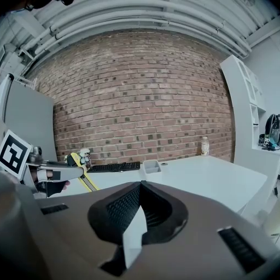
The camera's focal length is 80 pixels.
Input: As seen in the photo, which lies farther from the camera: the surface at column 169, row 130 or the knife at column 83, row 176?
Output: surface at column 169, row 130
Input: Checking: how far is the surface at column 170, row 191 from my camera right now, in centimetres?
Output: 7.4
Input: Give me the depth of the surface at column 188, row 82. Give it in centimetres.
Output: 67.5
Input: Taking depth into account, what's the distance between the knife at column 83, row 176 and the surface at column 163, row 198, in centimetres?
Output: 21.2
